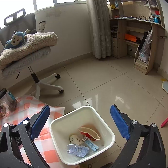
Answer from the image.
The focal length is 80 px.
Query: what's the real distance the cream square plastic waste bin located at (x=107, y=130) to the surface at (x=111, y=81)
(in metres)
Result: 0.680 metres
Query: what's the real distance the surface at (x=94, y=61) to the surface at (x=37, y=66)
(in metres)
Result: 0.963 metres
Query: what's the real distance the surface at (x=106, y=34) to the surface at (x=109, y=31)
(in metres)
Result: 0.087 metres
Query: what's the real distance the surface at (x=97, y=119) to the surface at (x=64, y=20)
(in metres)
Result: 1.335 metres
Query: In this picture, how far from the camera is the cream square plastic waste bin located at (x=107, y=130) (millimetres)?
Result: 265 millimetres
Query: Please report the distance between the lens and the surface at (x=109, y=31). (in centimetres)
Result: 102.7 centimetres
